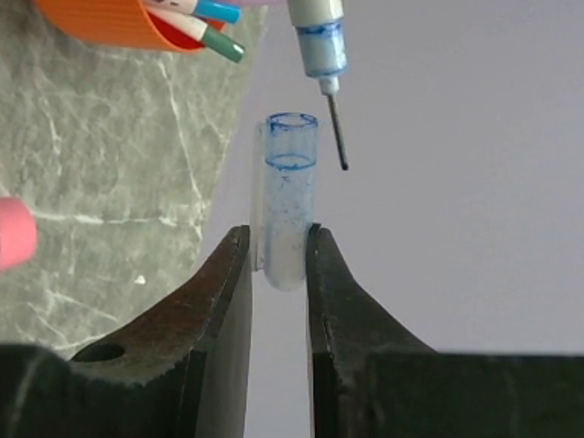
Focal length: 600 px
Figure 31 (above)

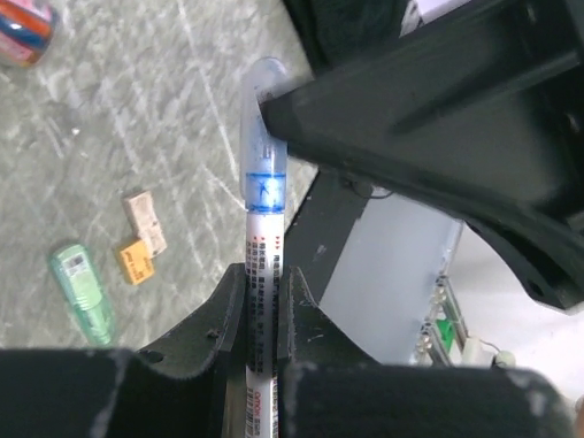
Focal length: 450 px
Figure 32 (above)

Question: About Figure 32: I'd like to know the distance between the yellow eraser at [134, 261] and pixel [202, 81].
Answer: Approximately 7.1 in

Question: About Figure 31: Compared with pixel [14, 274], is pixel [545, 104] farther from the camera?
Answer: Yes

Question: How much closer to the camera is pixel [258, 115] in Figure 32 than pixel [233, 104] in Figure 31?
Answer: 20.2 in

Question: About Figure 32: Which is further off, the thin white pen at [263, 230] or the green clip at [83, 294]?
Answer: The green clip

